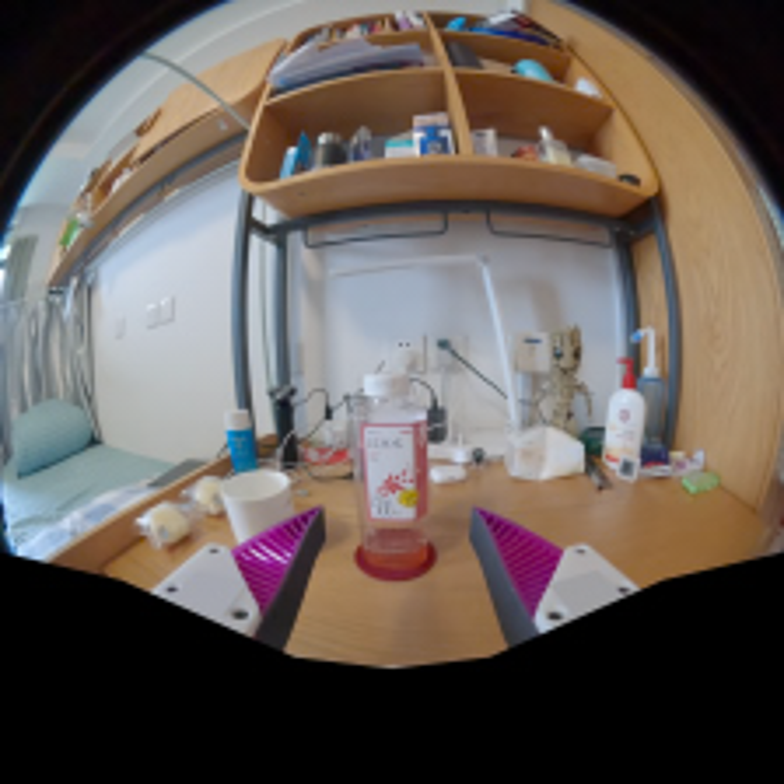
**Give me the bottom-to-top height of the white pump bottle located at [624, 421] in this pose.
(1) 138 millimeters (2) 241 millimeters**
1

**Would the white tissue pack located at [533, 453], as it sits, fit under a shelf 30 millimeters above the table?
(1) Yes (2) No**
2

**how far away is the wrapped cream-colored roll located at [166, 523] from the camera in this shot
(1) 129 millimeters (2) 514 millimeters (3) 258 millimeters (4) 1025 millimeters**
3

